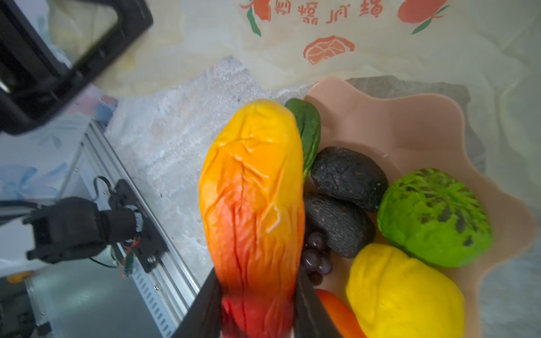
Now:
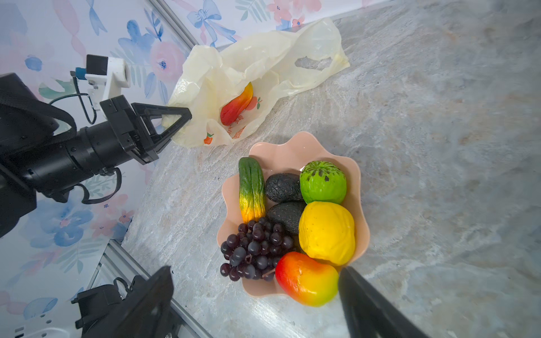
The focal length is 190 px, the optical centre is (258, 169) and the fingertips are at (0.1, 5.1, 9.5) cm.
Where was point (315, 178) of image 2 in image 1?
[443, 229]
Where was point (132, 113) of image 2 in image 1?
out of view
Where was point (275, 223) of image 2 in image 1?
[313, 228]
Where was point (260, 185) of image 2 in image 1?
[309, 159]
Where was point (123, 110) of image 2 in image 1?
out of view
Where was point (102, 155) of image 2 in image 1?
out of view
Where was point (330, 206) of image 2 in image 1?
[445, 290]
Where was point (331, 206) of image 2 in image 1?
[447, 291]
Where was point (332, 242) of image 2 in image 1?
out of view
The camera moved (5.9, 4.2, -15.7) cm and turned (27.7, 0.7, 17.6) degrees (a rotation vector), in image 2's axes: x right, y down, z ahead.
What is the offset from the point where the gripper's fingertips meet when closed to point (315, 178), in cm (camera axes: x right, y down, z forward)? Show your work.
Match in image 1: (443, 229)
Lens distortion: small
With the camera's turn undone = (443, 229) rotated by (-27.7, -0.7, -17.6) degrees = (508, 271)
Disparity in x = 508 - 315 = 193 px
Pixels from centre = 508 - 258 = 250 px
Depth = (focal length * move right - pixels from centre * move ahead) / disparity = (190 * 5.9 - 250 * (-15.7)) / 193 = (1121 - (-3925)) / 193 = 5046 / 193 = 26.1 cm
Right of the camera = (x - centre x) * depth / focal length = (315 - 258) * 26.1 / 190 = 7.8 cm
Down from the camera = (y - centre y) * depth / focal length = (178 - 169) * 26.1 / 190 = 1.2 cm
From the fingertips = (right, down, depth) - fingertips = (7.8, 1.2, 26.1) - (0.1, 5.1, 9.5) = (7.7, -3.9, 16.6) cm
Would the fingertips close on that exact spot? no
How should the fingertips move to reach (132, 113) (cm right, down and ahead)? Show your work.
Match in image 1: out of view, so can't triangulate
Estimated depth: about 25.4 cm
Right of the camera: about -16.9 cm
Down from the camera: about -6.9 cm
From the fingertips = (right, down, depth) - fingertips = (-16.9, -6.9, 25.4) - (0.1, 5.1, 9.5) = (-17.0, -12.0, 15.9) cm
Would the fingertips close on that exact spot? no
